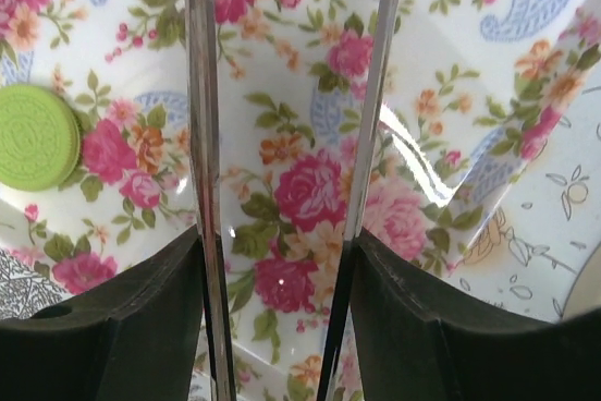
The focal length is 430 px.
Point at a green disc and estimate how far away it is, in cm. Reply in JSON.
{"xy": [27, 132], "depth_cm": 17.4}
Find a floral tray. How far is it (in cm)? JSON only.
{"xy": [514, 3], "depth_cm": 15.3}
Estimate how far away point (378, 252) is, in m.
0.114
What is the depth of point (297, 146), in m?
0.169
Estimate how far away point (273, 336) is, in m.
0.181
